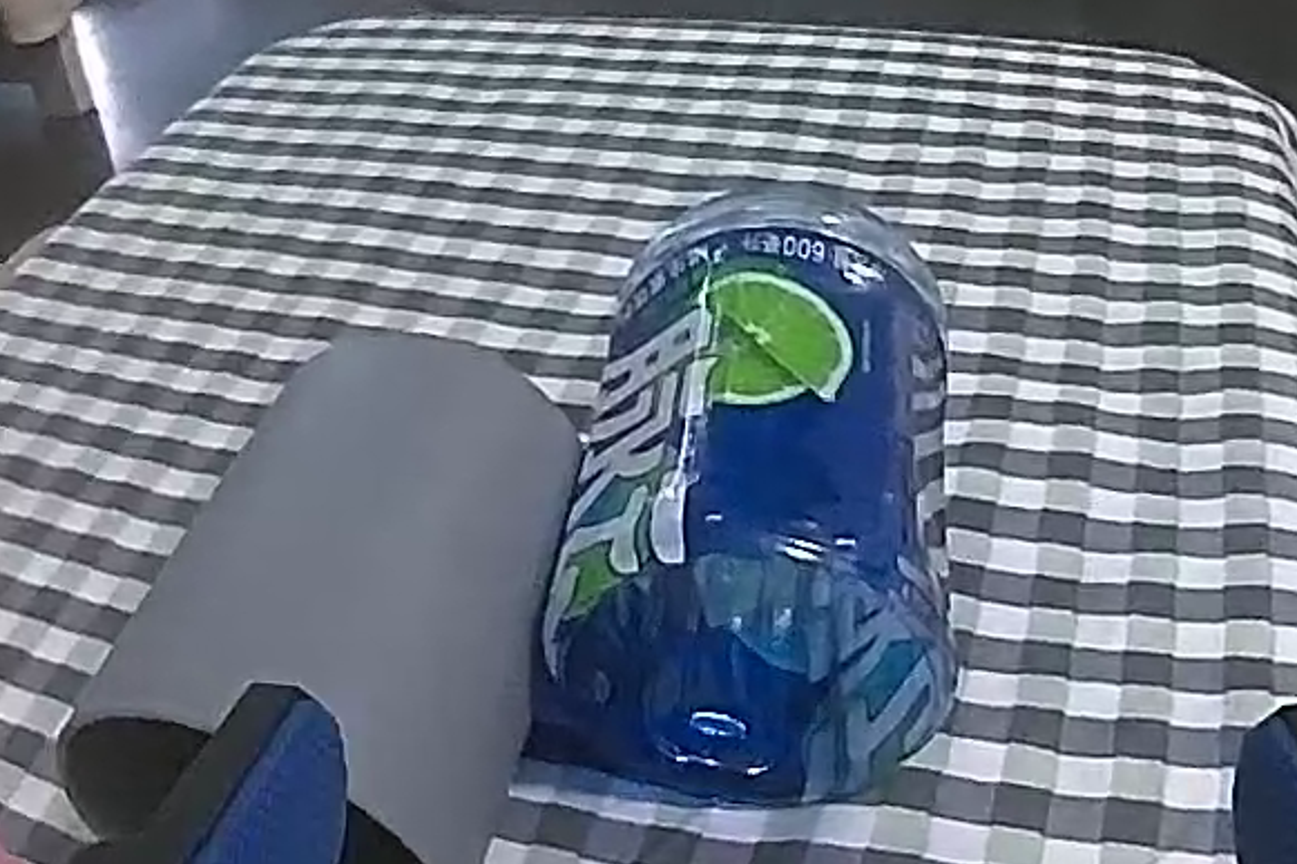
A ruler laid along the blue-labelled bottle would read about 4.6 inches.
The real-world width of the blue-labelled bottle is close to 2.4 inches.
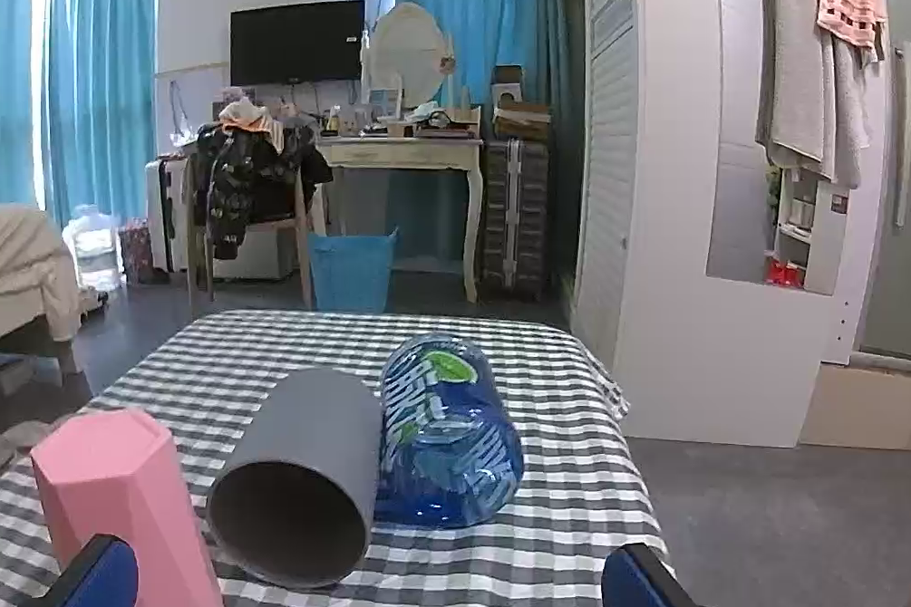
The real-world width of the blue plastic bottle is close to 2.5 inches.
